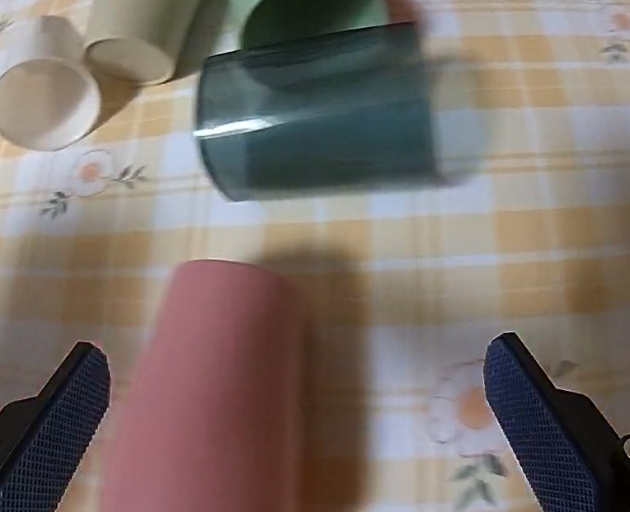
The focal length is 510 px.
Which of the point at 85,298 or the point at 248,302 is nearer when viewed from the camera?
the point at 248,302

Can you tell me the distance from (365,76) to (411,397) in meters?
0.127

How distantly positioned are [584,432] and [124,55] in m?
0.264

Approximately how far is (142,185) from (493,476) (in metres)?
0.216

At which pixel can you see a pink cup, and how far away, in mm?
[210, 418], 147 mm

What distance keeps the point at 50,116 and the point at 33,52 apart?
0.144ft

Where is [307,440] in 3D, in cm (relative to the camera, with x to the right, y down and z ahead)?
(-0.3, 7.6, 20.1)

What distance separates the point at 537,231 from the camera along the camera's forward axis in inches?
8.33

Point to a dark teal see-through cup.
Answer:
(317, 113)

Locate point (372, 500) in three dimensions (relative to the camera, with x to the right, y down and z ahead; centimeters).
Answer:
(2.4, 9.9, 18.9)

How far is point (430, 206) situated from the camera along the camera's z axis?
0.735 ft

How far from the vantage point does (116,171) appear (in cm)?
26.0

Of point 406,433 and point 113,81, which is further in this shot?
point 113,81

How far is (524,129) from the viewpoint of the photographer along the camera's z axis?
22.7 cm

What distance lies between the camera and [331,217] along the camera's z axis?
23.0 centimetres

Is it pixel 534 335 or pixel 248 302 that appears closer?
pixel 248 302

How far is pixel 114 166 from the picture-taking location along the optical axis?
0.261 metres

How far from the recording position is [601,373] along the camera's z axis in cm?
18.8

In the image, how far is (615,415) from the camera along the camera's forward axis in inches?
7.12
